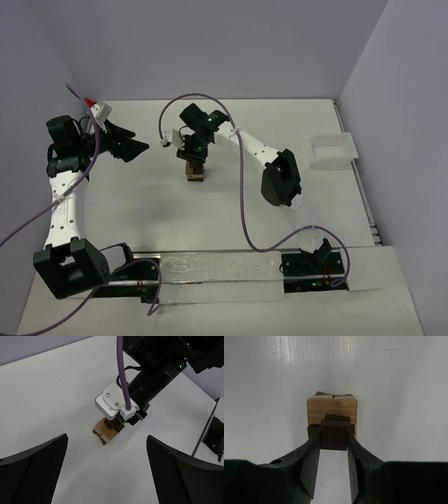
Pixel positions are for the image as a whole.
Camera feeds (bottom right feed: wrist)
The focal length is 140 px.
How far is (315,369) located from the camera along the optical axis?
217 mm

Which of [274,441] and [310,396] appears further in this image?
[274,441]

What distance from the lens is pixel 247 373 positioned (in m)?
0.214

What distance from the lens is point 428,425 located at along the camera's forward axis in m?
0.261

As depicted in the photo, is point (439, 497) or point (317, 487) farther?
point (317, 487)

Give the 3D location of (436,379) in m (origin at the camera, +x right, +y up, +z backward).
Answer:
(0.165, 0.067, -0.231)

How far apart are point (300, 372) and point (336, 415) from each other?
0.104 metres

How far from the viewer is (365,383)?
0.747 ft

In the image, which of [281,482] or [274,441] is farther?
[274,441]

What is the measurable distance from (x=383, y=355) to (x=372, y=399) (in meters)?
0.071

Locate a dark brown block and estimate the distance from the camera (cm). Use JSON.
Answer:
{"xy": [334, 434], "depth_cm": 15.2}

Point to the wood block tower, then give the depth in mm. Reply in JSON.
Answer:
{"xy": [332, 407], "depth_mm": 164}

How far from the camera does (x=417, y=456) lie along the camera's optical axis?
0.933 feet

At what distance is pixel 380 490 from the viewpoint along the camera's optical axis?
4.2 cm

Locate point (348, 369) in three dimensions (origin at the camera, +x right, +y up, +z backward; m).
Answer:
(0.015, 0.079, -0.219)

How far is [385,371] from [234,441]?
0.968ft

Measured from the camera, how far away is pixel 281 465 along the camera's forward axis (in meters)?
0.066

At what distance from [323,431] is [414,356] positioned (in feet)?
0.622

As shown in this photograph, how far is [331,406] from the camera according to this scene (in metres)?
0.164
